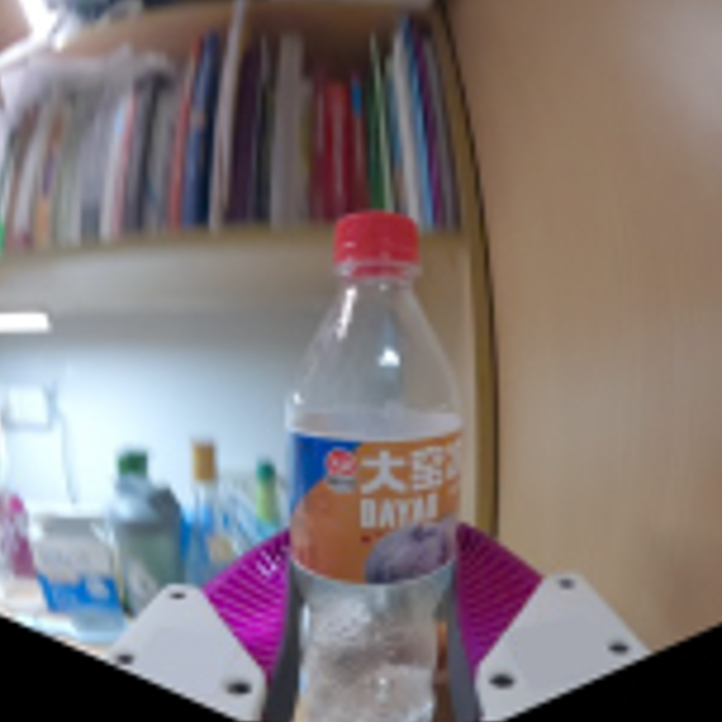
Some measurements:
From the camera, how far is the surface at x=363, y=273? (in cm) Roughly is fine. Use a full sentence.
The surface at x=363, y=273 sits 11 cm from the camera.
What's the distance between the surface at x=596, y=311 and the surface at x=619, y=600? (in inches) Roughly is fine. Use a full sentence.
The surface at x=596, y=311 and the surface at x=619, y=600 are 7 in apart.
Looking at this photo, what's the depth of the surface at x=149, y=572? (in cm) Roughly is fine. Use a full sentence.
The surface at x=149, y=572 has a depth from the camera of 38 cm.
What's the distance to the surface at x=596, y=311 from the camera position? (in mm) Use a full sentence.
The surface at x=596, y=311 appears at a camera distance of 225 mm.
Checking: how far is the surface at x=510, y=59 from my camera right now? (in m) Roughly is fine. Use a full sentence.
Along the camera's viewing axis, the surface at x=510, y=59 is 0.28 m out.
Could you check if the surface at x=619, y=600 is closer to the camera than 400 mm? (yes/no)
yes
